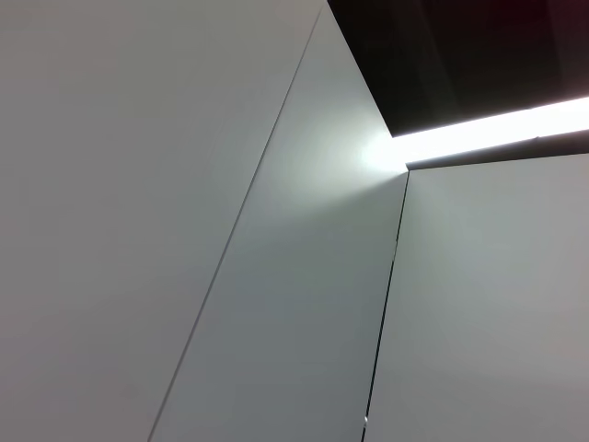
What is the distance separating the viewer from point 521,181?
3.345ft

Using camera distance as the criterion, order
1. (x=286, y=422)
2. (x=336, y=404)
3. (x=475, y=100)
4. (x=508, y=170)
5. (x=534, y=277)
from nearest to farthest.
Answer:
1. (x=286, y=422)
2. (x=336, y=404)
3. (x=534, y=277)
4. (x=508, y=170)
5. (x=475, y=100)

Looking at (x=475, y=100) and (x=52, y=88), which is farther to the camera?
(x=475, y=100)

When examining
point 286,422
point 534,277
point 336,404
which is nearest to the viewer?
point 286,422

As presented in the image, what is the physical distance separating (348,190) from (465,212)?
0.277 m

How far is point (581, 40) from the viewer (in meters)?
1.988

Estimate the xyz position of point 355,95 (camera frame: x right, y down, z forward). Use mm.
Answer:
(115, -220, 962)

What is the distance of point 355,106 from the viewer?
957mm

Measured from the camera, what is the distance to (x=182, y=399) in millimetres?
510

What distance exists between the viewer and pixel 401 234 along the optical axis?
3.566 feet

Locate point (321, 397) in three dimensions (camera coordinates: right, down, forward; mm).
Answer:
(44, 229, 740)

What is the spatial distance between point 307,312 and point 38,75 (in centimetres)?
43.9

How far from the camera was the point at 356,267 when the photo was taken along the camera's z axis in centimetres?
89.1

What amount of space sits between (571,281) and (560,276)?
18 mm

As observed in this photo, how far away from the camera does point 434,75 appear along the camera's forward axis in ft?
8.149

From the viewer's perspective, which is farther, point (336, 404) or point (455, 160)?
point (455, 160)

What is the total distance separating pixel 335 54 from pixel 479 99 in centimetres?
181.0

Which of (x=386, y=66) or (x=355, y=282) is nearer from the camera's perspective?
(x=355, y=282)

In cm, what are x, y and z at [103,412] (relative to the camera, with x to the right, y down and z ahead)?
(-14.3, 14.6, 43.7)

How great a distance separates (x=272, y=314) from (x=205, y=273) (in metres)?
0.130

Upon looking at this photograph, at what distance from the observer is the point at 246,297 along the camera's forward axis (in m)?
0.612

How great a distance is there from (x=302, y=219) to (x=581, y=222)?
18.77 inches

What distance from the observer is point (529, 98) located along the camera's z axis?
92.80 inches
